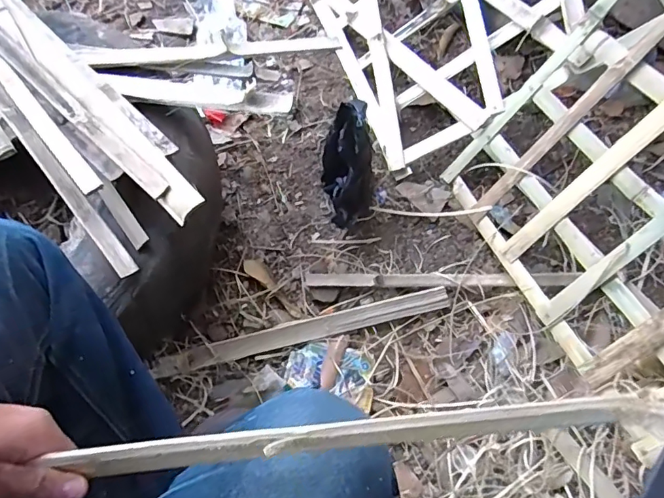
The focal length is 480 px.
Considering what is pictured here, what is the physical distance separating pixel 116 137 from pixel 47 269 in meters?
0.20

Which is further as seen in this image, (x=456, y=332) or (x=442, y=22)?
(x=442, y=22)

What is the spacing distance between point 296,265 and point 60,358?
1.355 feet

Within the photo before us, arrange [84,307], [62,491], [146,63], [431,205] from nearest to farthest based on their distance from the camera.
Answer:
[62,491], [84,307], [146,63], [431,205]

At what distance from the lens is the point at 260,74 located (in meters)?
0.71

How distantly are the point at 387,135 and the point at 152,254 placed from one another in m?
0.48

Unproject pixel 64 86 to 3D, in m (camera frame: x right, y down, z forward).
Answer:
(-0.331, -0.201, 0.599)

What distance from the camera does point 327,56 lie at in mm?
959

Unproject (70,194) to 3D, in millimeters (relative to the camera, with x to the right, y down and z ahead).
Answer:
(-304, -63, 566)

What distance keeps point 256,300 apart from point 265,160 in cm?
26.8

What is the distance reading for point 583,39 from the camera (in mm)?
716

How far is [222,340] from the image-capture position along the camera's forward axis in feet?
2.44

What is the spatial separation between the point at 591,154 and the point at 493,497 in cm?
50.8

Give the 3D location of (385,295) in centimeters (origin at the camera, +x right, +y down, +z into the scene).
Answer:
(8.6, 7.4, 77.1)

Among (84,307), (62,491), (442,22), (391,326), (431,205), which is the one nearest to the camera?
(62,491)

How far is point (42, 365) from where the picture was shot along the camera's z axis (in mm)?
420

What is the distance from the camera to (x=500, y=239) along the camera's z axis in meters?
0.76

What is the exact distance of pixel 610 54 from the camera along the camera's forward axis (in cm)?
70.1

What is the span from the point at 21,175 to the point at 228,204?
14.69 inches

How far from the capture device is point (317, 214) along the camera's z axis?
0.83 m

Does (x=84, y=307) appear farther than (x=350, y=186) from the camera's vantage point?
No

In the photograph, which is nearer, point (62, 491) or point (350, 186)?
point (62, 491)

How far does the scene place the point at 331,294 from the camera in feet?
2.53
